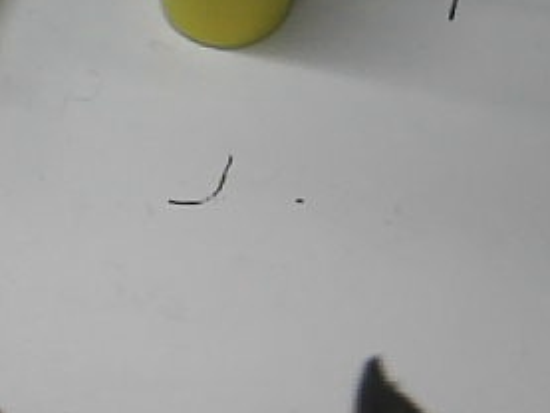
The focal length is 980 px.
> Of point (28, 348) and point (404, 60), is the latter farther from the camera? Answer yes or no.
yes
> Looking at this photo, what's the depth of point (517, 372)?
It's roughly 39.5 cm from the lens.
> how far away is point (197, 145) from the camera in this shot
Somewhere near 43.3 cm.
